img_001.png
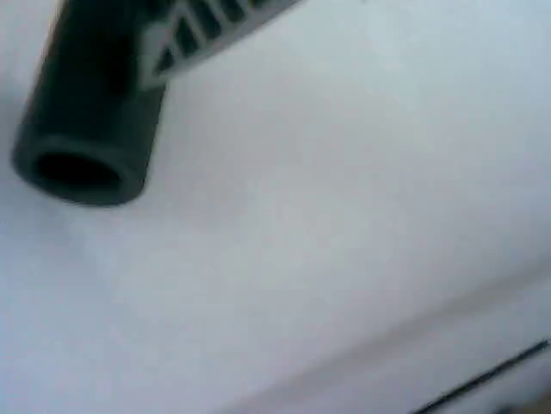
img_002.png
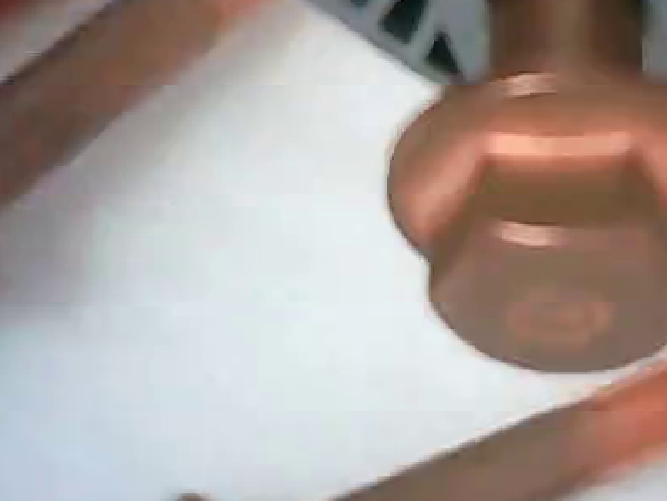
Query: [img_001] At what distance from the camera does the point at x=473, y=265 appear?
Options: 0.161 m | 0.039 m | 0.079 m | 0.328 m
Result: 0.161 m
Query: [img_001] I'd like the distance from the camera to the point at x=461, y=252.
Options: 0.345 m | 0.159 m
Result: 0.159 m
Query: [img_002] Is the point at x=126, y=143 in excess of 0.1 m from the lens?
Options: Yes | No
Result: Yes
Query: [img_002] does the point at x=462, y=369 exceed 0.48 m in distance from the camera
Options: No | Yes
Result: No
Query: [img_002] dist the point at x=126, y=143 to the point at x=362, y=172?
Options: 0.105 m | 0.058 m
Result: 0.058 m
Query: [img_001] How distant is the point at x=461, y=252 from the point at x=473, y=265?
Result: 0.008 m.
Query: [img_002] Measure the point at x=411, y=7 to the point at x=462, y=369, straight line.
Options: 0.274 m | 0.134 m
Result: 0.134 m
